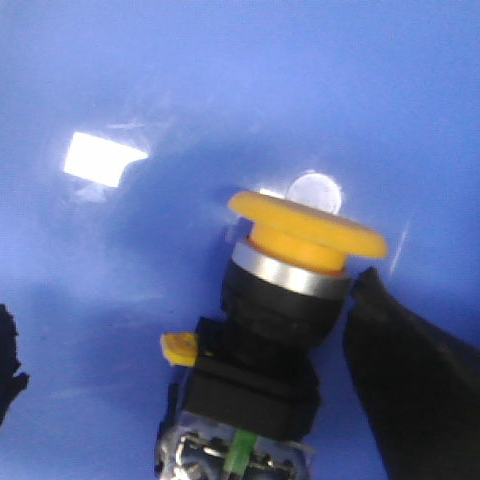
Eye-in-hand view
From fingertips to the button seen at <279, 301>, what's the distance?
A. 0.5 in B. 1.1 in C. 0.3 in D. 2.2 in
B.

